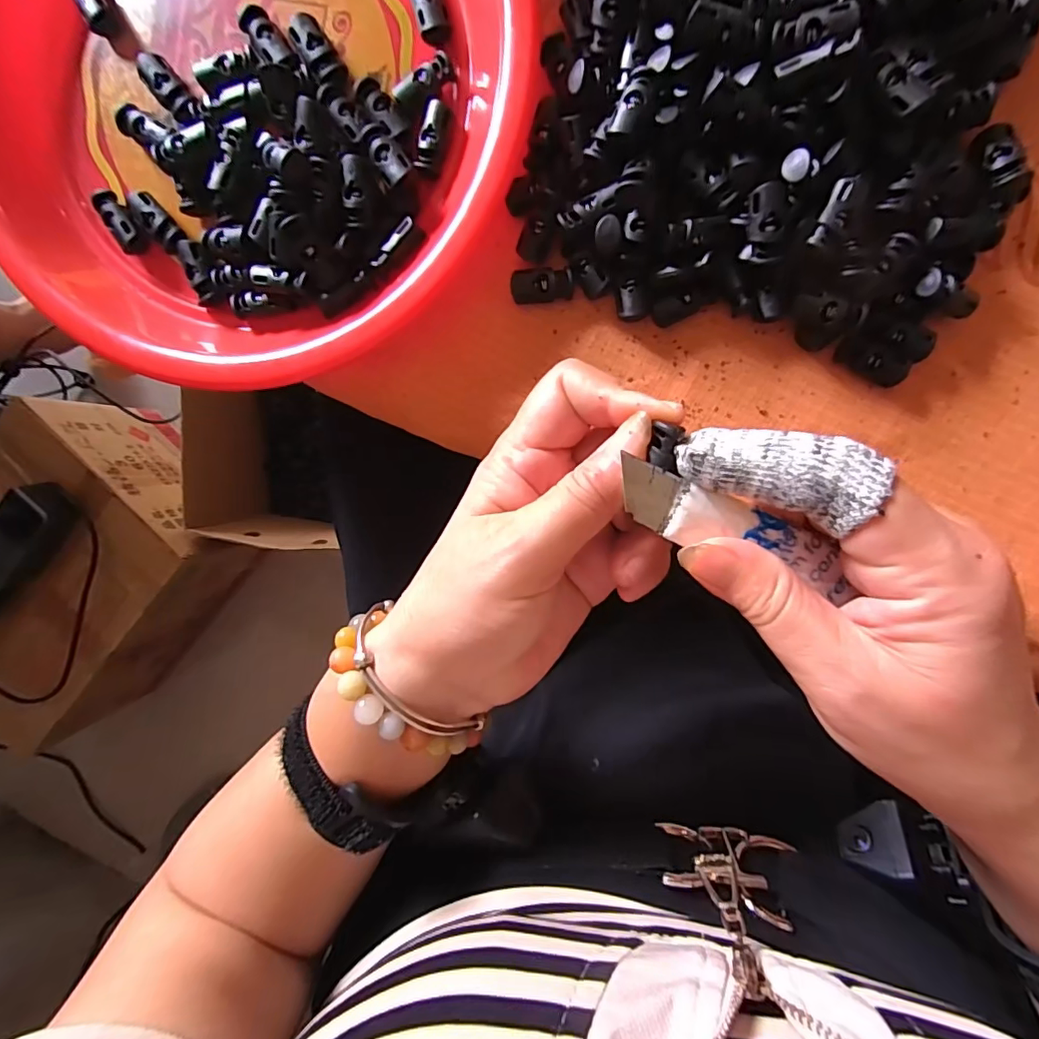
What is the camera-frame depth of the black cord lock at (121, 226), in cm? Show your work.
Edge pixels: (99, 192), (142, 254)
Real span across the view ≈ 3.5 cm
Span in the image = sqrt((142 - 99)^2 + (254 - 192)^2) = 75 px
Focal length ≈ 520 px
Depth = focal length * real span / span in the image = 520 * 3.5 / 75 = 24.3 cm
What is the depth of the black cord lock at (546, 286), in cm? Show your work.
Edge pixels: (510, 290), (574, 285)
Real span across the view ≈ 2.8 cm
Span in the image = sqrt((574 - 510)^2 + (290 - 285)^2) = 64 px
Depth = focal length * real span / span in the image = 520 * 2.8 / 64 = 22.8 cm
